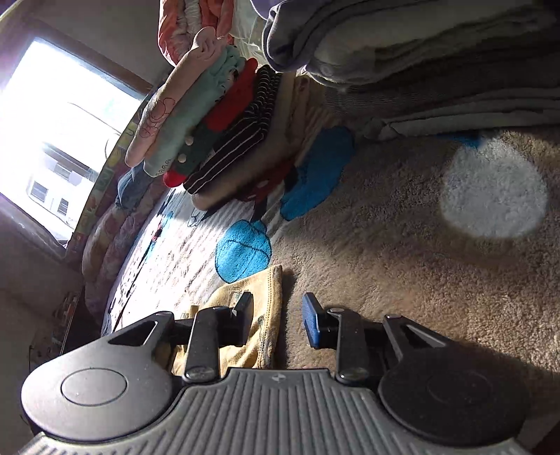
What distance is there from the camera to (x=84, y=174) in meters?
1.50

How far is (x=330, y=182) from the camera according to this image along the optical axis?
21.8 centimetres

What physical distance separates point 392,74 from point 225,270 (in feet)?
0.82

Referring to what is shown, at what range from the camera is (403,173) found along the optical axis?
0.523ft

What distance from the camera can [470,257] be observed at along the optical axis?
0.337 feet

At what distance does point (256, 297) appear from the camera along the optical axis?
0.21 meters

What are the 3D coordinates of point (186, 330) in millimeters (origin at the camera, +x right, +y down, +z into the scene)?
(-32, 34, 86)

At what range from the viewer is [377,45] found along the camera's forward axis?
0.375ft

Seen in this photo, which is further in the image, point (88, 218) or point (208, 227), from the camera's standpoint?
point (88, 218)

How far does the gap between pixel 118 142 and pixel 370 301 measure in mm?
1802

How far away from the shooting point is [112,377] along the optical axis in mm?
50

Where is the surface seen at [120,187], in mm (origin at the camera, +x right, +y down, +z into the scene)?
(-864, -273, 1253)

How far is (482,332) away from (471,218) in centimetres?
6.0

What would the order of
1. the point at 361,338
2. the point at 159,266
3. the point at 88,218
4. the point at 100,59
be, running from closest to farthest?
the point at 361,338 < the point at 159,266 < the point at 100,59 < the point at 88,218

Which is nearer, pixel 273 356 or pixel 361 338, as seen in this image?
pixel 361 338

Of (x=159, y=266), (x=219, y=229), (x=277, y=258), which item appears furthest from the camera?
(x=159, y=266)

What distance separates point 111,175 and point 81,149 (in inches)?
14.53

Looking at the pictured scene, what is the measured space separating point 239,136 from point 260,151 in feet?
0.11

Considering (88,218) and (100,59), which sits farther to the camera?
(88,218)

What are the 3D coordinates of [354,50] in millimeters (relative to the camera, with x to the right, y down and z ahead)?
(46, -109, 120)

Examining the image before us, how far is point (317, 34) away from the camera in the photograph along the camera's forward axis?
0.12 metres

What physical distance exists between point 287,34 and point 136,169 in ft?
4.32

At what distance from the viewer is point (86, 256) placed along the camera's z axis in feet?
4.48
